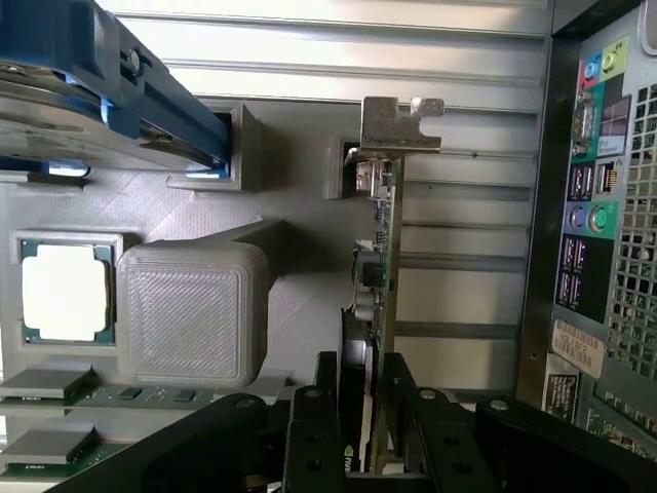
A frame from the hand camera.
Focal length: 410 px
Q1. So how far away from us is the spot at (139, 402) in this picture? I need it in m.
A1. The depth is 0.207 m.

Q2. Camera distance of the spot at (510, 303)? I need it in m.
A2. 0.230 m.

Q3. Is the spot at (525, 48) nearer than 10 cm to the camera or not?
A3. no

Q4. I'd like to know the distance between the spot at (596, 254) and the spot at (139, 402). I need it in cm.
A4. About 23.4 cm.

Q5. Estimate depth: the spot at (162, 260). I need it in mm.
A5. It's 77 mm away.

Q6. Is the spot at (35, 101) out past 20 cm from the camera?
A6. no

